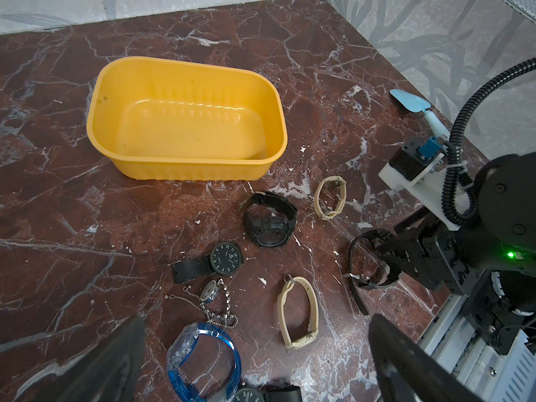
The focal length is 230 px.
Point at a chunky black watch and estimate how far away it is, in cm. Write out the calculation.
Pixel: (223, 261)
Opposite edges: (172, 266), (242, 256)
Size in the image = √((242 − 172)² + (266 − 256)²) = 71 px
Actual size ≈ 8.5 cm
Depth = focal length × actual size / size in the image = 230 × 8.5 / 71 = 27.5 cm
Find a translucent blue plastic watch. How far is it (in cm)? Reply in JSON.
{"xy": [181, 349], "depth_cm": 21.4}
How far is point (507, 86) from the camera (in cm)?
49.2
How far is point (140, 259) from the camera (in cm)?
27.2
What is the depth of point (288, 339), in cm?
25.0
